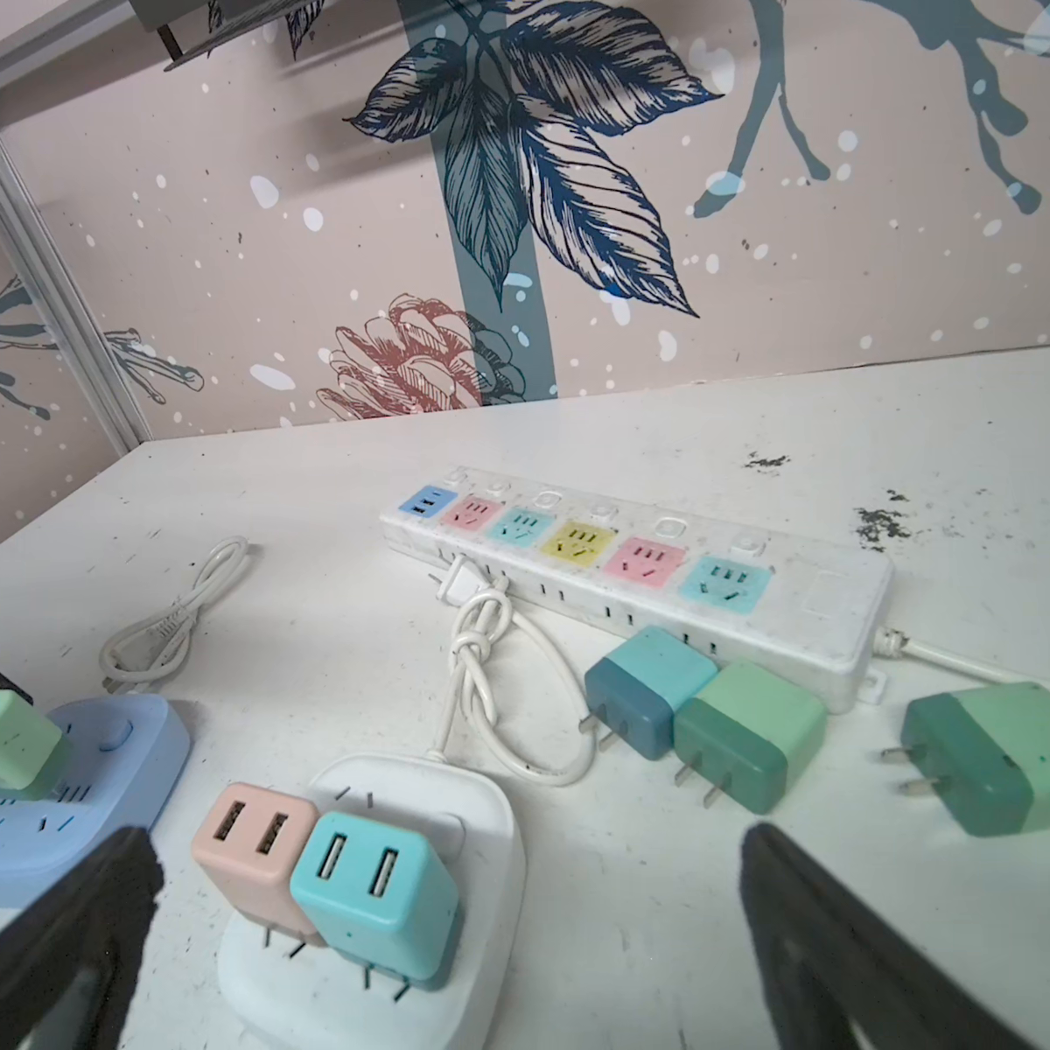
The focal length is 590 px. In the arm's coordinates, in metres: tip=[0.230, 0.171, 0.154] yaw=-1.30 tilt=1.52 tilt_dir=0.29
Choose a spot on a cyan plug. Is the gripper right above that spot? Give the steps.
Cyan plug: pixel (375, 891)
Spot straight below the gripper: below the picture
Error right in the picture ≈ -0.037 m
Error up in the picture ≈ 0.038 m
Picture right, in the arm's axes = (cos(yaw), sin(yaw)) = (cos(-1.30), sin(-1.30)) = (0.267, -0.964)
Picture up, in the arm's axes = (-sin(yaw), cos(yaw)) = (0.964, 0.267)
Move = error right × picture right + error up × picture up = -0.037 × (0.267, -0.964) + 0.038 × (0.964, 0.267) = (0.027, 0.046) m
Goal = tip + move = (0.230, 0.171) + (0.027, 0.046) = (0.257, 0.217) m
Length of the move = √(0.027² + 0.046²) = 0.053 m
Lined up (within 0.02 m)? 0.053 ≥ 0.02, so no
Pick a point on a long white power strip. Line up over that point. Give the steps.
Long white power strip: pixel (766, 596)
Spot straight below the gripper: below the picture
Error right in the picture ≈ 0.129 m
Error up in the picture ≈ 0.165 m
Picture right, in the arm's axes = (cos(yaw), sin(yaw)) = (cos(-1.30), sin(-1.30)) = (0.267, -0.964)
Picture up, in the arm's axes = (-sin(yaw), cos(yaw)) = (0.964, 0.267)
Move = error right × picture right + error up × picture up = 0.129 × (0.267, -0.964) + 0.165 × (0.964, 0.267) = (0.194, -0.080) m
Goal = tip + move = (0.230, 0.171) + (0.194, -0.080) = (0.424, 0.091) m
Length of the move = √(0.194² + (-0.080)²) = 0.210 m
Lined up to begin with (within 0.02 m)? 0.210 ≥ 0.02, so no
